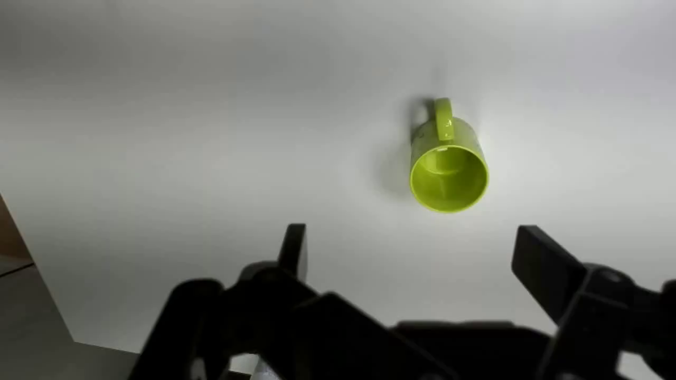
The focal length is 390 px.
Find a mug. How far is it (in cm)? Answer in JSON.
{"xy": [449, 168], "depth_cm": 52.0}
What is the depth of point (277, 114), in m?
0.527
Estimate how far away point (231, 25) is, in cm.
47.7
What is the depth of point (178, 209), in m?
0.643
